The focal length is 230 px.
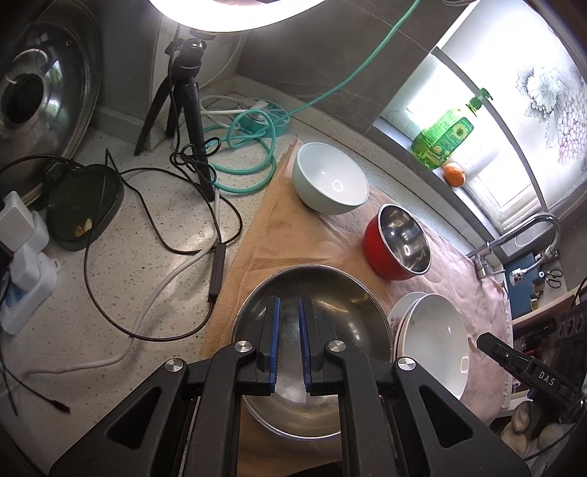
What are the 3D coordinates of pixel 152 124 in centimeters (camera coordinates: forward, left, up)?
(23.5, 18.6, 16.2)

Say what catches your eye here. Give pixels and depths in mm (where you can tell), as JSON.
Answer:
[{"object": "teal hose", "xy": [247, 172], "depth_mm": 336}, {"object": "large steel bowl", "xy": [330, 316]}, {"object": "tripod", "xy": [190, 110], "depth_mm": 199}, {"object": "pot lid", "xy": [40, 92]}]

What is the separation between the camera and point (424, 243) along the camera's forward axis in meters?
0.301

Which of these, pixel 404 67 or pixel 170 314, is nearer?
pixel 170 314

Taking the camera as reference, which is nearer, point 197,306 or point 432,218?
point 197,306

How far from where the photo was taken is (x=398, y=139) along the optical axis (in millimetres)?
488

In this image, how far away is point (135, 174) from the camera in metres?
0.263

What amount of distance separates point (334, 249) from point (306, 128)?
1.111ft

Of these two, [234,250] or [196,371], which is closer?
[196,371]

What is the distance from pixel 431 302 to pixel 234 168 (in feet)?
1.188

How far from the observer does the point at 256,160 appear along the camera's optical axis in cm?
36.6

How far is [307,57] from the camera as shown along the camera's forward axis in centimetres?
36.6

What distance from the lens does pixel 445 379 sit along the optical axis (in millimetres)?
239

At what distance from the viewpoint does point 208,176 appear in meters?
0.268

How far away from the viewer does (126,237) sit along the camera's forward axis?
0.734ft

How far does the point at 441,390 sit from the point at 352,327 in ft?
0.506

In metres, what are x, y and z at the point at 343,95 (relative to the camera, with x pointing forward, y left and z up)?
(0.422, -0.124, 0.335)

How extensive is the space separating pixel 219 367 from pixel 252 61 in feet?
1.880
